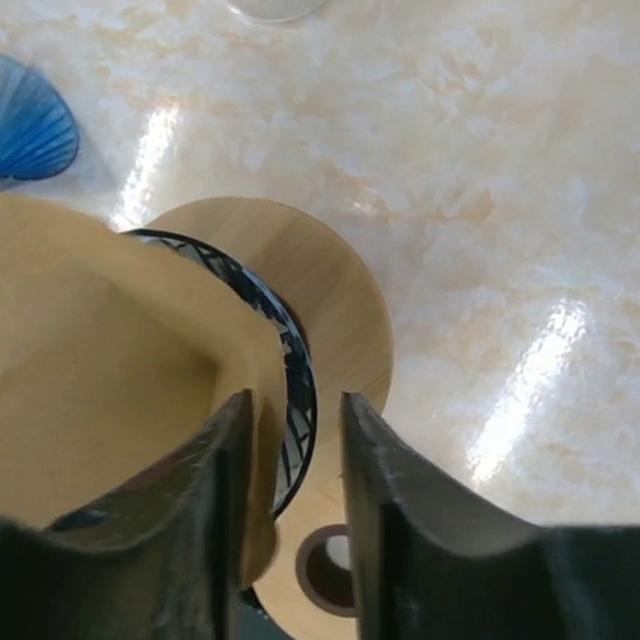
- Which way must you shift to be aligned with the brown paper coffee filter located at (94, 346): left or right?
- Pretty sure it's left.
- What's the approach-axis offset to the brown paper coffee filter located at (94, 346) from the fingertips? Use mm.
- Approximately 11 millimetres.
